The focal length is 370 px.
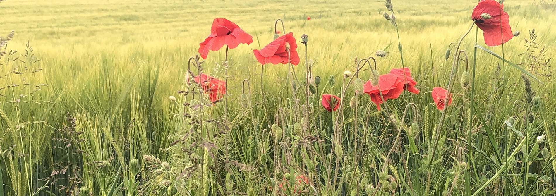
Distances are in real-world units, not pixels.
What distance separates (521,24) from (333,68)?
6.96 feet

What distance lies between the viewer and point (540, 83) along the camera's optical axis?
3.19 ft

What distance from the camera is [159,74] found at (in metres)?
1.08

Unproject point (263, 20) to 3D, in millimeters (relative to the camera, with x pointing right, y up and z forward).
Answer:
(-155, 834, 3963)

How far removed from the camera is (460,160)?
604mm

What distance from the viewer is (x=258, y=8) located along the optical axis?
5012 millimetres

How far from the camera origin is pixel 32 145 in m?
0.77

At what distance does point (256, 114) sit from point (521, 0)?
15.4 ft

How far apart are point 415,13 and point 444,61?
11.0 ft

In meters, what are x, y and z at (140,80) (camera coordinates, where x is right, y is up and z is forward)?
(-0.36, 0.05, 0.96)

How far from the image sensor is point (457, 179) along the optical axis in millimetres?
499

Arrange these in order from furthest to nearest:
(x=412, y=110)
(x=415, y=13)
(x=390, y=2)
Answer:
(x=415, y=13) → (x=412, y=110) → (x=390, y=2)

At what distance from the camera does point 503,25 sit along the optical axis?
0.57 metres

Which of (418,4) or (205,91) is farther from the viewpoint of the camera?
(418,4)

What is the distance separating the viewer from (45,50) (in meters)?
1.64

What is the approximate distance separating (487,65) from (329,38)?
3.60 feet

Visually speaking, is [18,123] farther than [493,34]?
Yes

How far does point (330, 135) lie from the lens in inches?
38.8

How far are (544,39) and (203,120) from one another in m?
2.22

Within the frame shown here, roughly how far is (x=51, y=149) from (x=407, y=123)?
34.1 inches

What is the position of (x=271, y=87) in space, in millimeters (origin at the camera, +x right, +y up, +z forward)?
(-18, 28, 1032)

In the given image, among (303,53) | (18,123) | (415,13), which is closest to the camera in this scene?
(18,123)

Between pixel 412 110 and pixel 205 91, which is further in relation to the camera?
pixel 412 110
